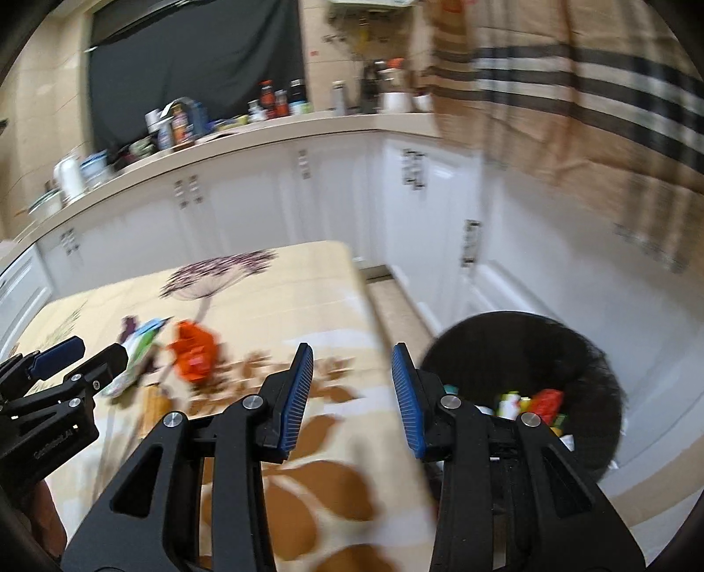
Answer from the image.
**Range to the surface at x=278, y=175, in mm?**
About 968 mm.

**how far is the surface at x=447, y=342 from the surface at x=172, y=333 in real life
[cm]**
About 32.6 cm.

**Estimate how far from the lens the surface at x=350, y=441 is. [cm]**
About 15.2 cm.

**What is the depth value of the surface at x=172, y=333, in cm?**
About 24.7 cm.

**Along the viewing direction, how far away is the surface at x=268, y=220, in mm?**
About 1063 mm.

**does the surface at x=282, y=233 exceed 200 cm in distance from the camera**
No.

